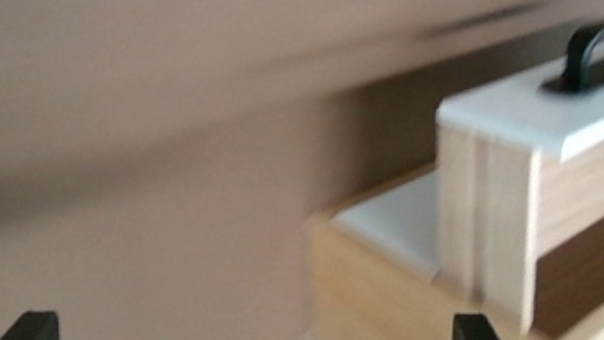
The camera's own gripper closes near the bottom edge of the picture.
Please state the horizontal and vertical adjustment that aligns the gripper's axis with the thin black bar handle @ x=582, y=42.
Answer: Go 17.5 cm right and 6.1 cm up.
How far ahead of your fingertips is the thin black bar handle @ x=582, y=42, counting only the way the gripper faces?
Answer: 23.0 cm in the pointing direction.
